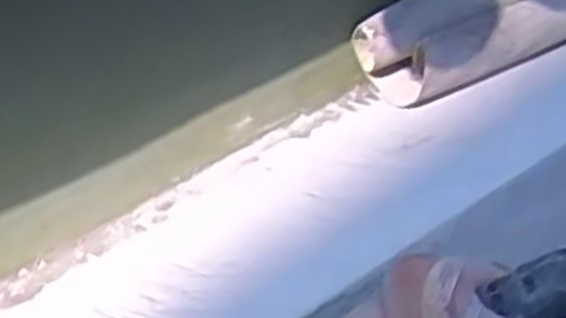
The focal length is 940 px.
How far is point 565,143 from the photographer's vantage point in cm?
35.9

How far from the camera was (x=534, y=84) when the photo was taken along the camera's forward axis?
1.253 feet

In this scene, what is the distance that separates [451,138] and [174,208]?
4.36 inches

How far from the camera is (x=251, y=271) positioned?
32.9cm

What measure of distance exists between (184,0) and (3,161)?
0.082m

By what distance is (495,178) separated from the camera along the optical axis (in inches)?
13.70

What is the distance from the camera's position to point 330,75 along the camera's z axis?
1.289ft

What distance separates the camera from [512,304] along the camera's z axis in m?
0.239

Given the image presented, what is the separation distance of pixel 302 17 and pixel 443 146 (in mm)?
74

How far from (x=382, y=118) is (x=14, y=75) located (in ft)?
0.484

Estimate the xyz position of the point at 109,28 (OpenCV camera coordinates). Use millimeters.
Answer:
(-58, -43, 325)

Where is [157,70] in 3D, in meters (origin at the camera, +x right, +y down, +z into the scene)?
(-0.045, -0.032, 0.347)

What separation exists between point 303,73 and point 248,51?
27 mm

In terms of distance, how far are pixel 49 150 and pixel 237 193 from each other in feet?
0.234

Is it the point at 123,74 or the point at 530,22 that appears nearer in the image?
the point at 123,74

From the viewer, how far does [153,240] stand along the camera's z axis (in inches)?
13.73

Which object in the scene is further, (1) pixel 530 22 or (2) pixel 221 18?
(1) pixel 530 22

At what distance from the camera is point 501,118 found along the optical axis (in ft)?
1.219

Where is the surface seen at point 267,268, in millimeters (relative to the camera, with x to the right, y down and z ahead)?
(-5, 38, 329)

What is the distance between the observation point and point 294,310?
1.027 feet
